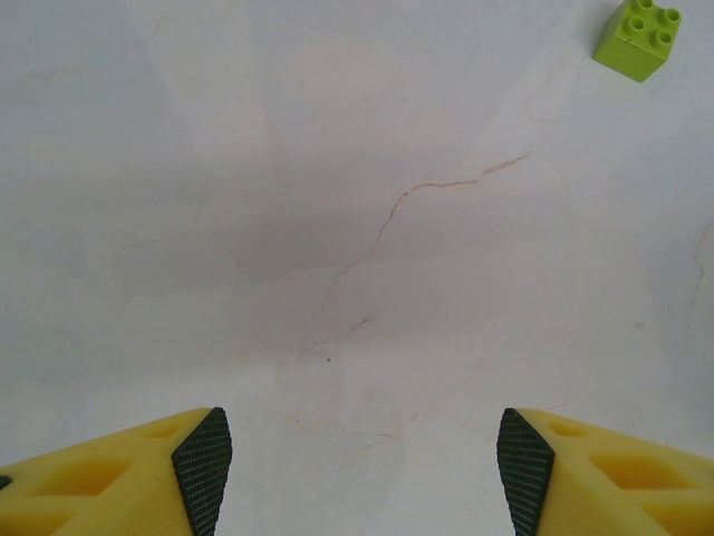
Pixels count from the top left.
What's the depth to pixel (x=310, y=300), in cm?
~19.8 centimetres
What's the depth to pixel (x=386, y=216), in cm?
~21.2 centimetres
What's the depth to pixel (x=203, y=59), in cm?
~22.2 centimetres
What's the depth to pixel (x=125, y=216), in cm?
~19.8 centimetres
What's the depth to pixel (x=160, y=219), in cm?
~20.0 centimetres
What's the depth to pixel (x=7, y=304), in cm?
~18.4 centimetres
